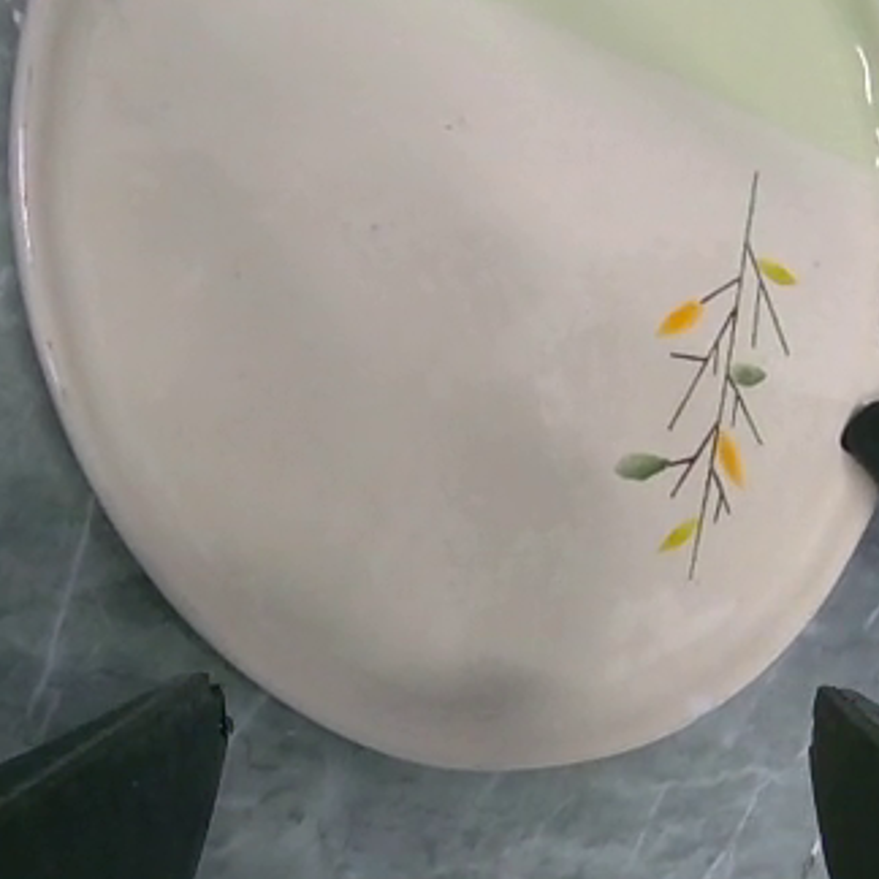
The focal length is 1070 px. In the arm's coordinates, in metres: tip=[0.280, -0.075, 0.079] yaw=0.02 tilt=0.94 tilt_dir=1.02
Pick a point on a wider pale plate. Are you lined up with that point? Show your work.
Wider pale plate: at (473, 261)
Spot straight below the gripper: (317, 631)
Error right in the image ~ 0.032 m
Error up in the image ~ 0.071 m
Image right, in the arm's axes = (cos(yaw), sin(yaw)) = (cos(0.02), sin(0.02)) = (1.000, 0.020)
Image up, in the arm's axes = (-sin(yaw), cos(yaw)) = (-0.020, 1.000)
Move = error right * image right + error up * image up = 0.032 * (1.000, 0.020) + 0.071 * (-0.020, 1.000) = (0.031, 0.072) m
Goal = tip + move = (0.280, -0.075) + (0.031, 0.072) = (0.311, -0.003) m
Distance to move = sqrt(0.031**2 + 0.072**2) = 0.078 m
Lined up (within 0.02 m)? 0.078 >= 0.02, so no
